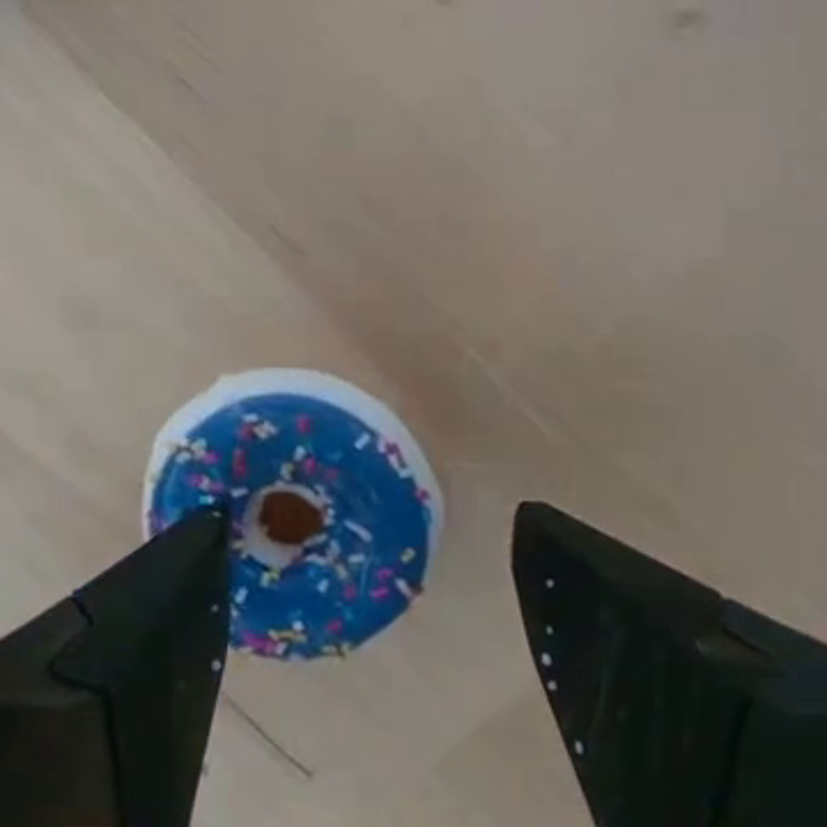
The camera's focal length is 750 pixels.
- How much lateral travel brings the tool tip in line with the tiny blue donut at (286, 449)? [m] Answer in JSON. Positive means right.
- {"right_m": -0.015}
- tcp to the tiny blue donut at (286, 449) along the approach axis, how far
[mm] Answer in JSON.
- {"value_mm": 7}
